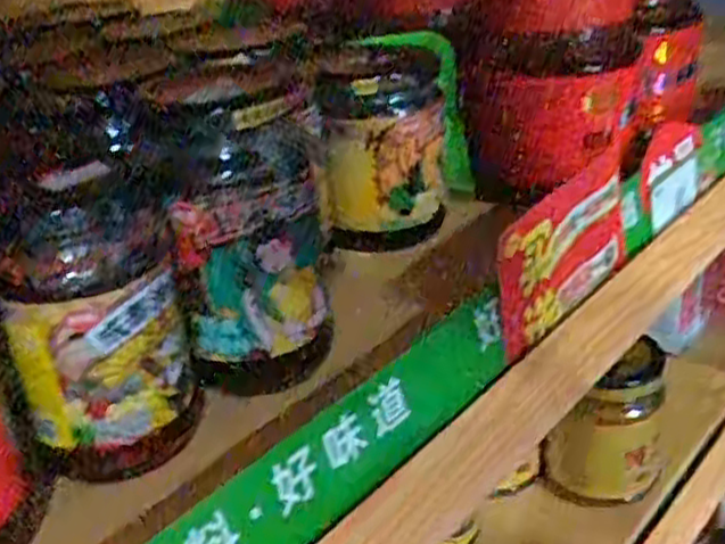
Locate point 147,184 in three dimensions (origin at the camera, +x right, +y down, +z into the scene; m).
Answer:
(-0.072, -0.029, 0.289)

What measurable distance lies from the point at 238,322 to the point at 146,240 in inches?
1.85

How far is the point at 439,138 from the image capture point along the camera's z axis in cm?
42.8

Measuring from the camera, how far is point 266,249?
304 mm

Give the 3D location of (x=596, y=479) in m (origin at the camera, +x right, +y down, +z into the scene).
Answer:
(0.151, 0.134, 0.565)

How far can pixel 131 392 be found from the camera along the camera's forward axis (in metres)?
0.28

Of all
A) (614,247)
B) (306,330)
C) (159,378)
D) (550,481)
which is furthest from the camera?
(550,481)

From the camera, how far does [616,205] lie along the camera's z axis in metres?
0.41

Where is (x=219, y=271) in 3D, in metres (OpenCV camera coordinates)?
(-0.050, 0.000, 0.306)

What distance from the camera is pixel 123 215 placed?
0.28 metres

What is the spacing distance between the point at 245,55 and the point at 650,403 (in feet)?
1.12

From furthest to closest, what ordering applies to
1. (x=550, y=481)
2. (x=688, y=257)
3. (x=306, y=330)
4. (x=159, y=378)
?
(x=550, y=481) → (x=688, y=257) → (x=306, y=330) → (x=159, y=378)

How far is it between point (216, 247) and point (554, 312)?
0.15 m

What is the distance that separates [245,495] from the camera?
0.26 meters

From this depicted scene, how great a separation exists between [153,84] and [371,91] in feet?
0.42

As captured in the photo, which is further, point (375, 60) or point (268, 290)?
point (375, 60)

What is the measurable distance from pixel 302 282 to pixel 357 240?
12.0 cm

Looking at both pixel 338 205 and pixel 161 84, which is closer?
pixel 161 84

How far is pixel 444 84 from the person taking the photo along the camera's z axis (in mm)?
431

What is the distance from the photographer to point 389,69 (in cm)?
40.9

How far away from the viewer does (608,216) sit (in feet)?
1.32

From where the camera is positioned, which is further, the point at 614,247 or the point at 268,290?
the point at 614,247

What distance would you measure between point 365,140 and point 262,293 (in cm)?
12.2
